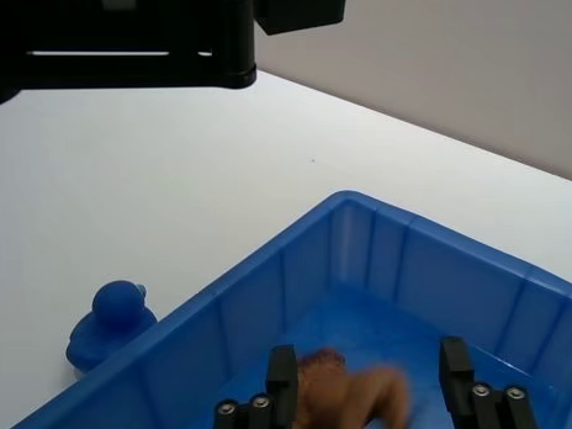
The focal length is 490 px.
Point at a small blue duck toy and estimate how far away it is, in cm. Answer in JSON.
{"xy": [110, 321], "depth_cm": 27.1}
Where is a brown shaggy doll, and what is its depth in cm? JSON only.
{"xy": [347, 404], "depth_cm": 23.8}
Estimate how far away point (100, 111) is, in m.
0.515
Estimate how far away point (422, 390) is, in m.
0.283
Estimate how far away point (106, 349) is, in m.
0.268
